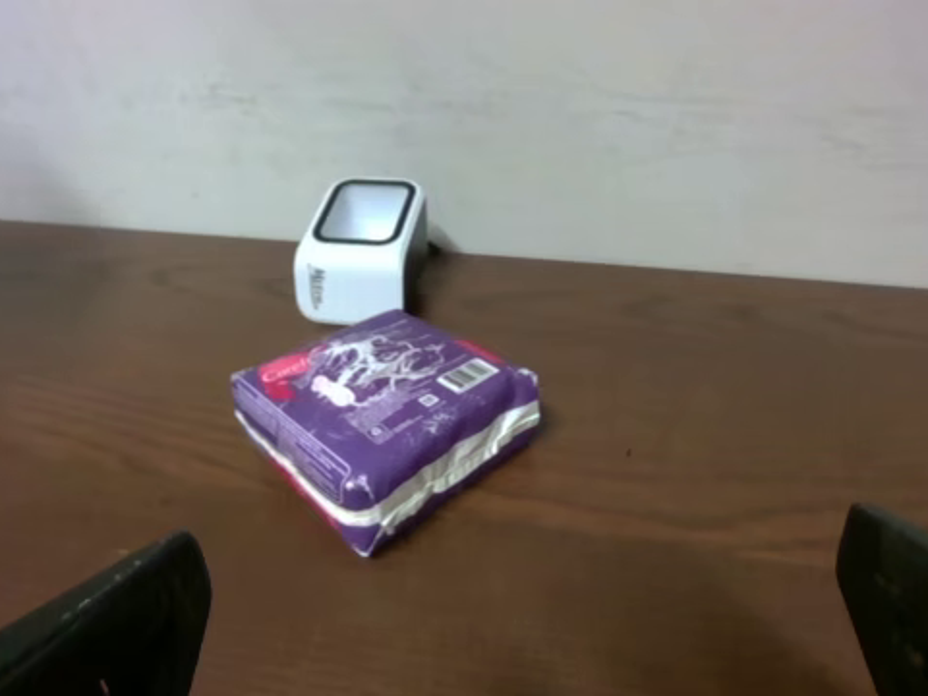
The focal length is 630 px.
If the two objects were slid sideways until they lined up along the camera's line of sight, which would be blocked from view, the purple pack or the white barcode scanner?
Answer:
the white barcode scanner
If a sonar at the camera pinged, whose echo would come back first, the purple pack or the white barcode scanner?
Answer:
the purple pack
